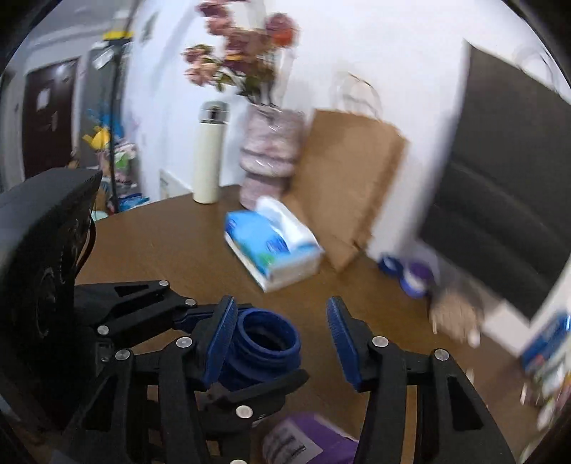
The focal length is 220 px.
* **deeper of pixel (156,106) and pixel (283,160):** pixel (156,106)
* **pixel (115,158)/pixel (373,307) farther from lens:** pixel (115,158)
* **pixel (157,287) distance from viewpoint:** 0.128 metres
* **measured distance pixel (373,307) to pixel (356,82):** 0.418 metres
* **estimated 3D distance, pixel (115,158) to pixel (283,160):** 1.461 metres
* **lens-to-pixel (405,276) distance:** 0.366 metres
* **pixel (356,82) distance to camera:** 0.330 metres
